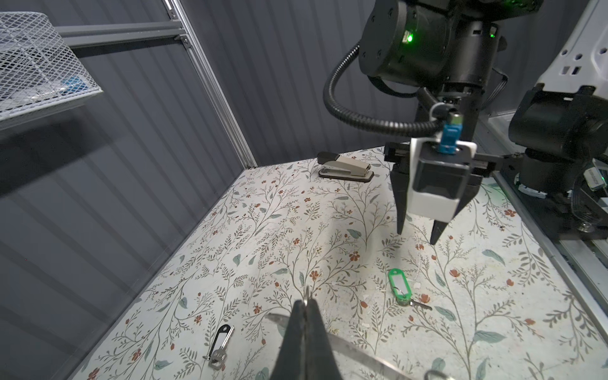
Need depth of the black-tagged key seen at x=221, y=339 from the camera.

The black-tagged key seen at x=221, y=339 sits about 0.328 meters away.

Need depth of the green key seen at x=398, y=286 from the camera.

The green key seen at x=398, y=286 sits about 0.302 meters away.

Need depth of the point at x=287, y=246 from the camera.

The point at x=287, y=246 sits about 0.440 meters away.

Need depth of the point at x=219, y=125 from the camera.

The point at x=219, y=125 sits about 0.774 meters away.

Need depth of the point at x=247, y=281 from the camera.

The point at x=247, y=281 sits about 0.401 meters away.

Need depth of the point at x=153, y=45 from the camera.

The point at x=153, y=45 sits about 0.573 meters away.

